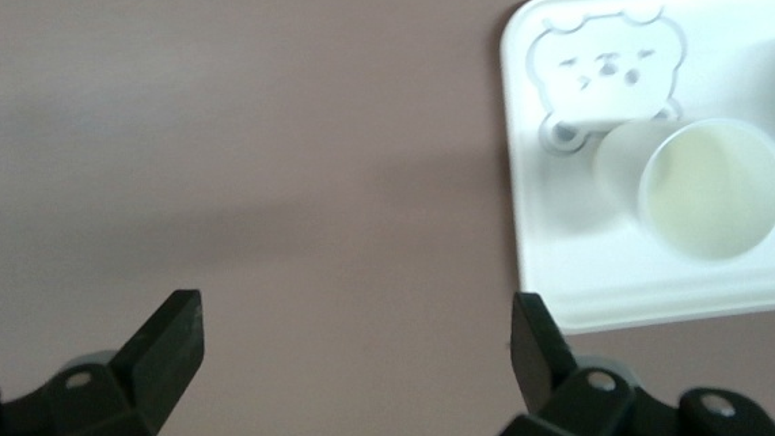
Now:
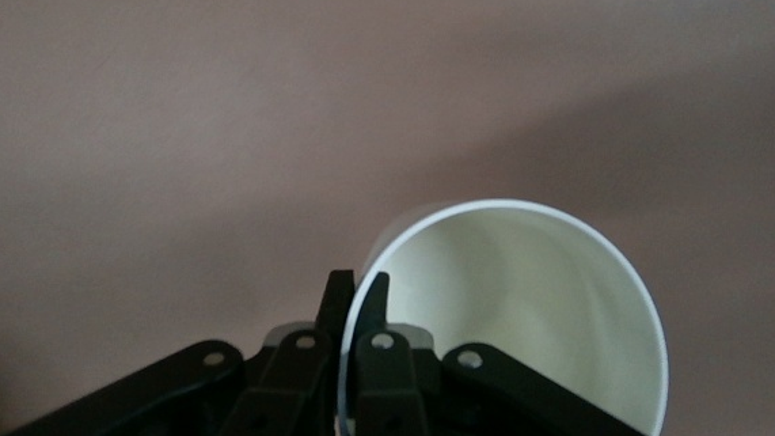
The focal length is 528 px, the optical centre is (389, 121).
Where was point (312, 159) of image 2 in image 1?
[19, 202]
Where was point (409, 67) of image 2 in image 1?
[121, 126]
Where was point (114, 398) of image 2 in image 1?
on the gripper
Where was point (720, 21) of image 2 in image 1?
[429, 121]
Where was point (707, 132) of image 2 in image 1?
[407, 226]
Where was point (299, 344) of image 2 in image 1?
on the gripper
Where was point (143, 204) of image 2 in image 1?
out of view
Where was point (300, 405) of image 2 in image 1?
on the gripper
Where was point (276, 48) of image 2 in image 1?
out of view
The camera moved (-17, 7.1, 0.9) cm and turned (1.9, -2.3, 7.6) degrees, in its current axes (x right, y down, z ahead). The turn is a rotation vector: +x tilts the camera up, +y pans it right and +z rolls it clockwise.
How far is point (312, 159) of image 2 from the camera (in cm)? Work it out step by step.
In image 1: (19, 202)
Lens distortion: small
With the camera's turn undone = (19, 202) rotated by (-1.9, 2.3, -7.6) degrees = (62, 264)
Disparity in x = 62 - 312 = -250 px
Pixels from centre = 62 - 389 = -327 px
Depth = (focal length * move right - pixels from centre * move ahead) / disparity = (528 * (-17) - (-327) * 0.9) / (-250) = (-8976 - (-294.3)) / (-250) = -8681.7 / (-250) = 34.7 cm
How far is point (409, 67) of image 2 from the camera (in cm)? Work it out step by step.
In image 1: (121, 126)
Lens distortion: small
With the camera's turn undone = (121, 126) rotated by (-1.9, 2.3, -7.6) degrees = (151, 177)
Disparity in x = 151 - 409 = -258 px
Pixels from centre = 151 - 389 = -238 px
Depth = (focal length * move right - pixels from centre * move ahead) / disparity = (528 * (-17) - (-238) * 0.9) / (-258) = (-8976 - (-214.2)) / (-258) = -8761.8 / (-258) = 34.0 cm
